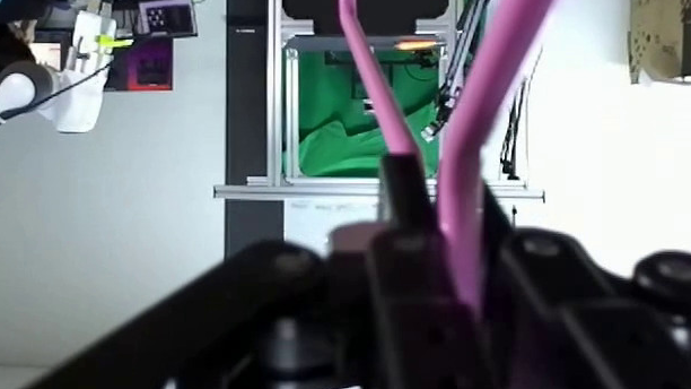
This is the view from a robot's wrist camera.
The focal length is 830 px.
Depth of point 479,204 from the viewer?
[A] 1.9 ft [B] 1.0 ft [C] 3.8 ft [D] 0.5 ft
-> [D] 0.5 ft
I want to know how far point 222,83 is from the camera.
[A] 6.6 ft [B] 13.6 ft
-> [B] 13.6 ft
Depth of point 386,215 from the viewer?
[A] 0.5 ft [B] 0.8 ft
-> [A] 0.5 ft
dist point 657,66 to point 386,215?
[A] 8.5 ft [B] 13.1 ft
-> [B] 13.1 ft
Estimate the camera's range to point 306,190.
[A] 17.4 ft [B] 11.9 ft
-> [B] 11.9 ft
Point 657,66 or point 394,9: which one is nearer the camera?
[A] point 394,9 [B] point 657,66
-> [A] point 394,9
